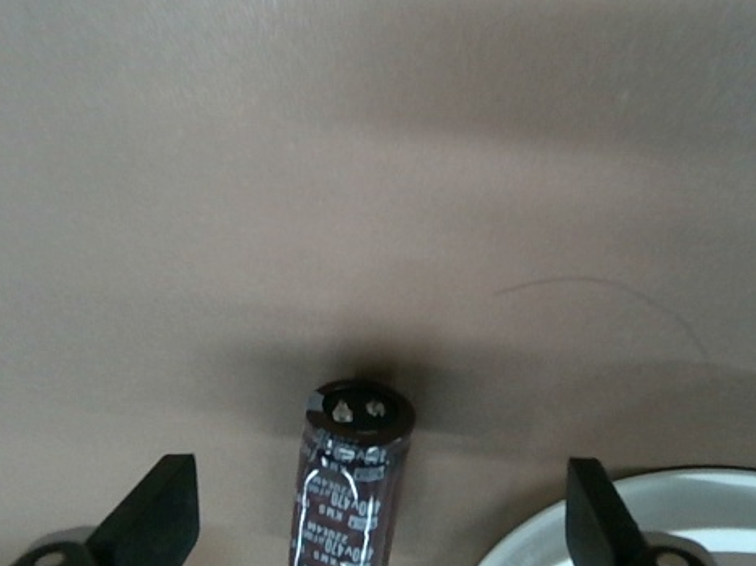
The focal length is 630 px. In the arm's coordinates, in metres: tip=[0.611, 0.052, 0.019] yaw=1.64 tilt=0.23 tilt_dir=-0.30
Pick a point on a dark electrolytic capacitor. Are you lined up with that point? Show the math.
Dark electrolytic capacitor: at (360, 421)
Going straight down, the gripper lands at: (381, 491)
Error right in the image ≈ -0.006 m
Error up in the image ≈ 0.016 m
Image right, in the arm's axes = (cos(yaw), sin(yaw)) = (cos(1.64), sin(1.64)) = (-0.069, 0.998)
Image up, in the arm's axes = (-sin(yaw), cos(yaw)) = (-0.998, -0.069)
Move = error right × image right + error up × image up = -0.006 × (-0.069, 0.998) + 0.016 × (-0.998, -0.069) = (-0.016, -0.007) m
Target = tip + move = (0.611, 0.052) + (-0.016, -0.007) = (0.595, 0.045) m
Distance to move = √((-0.016)² + (-0.007)²) = 0.017 m
Lined up (within 0.02 m)? 0.017 < 0.02, so yes
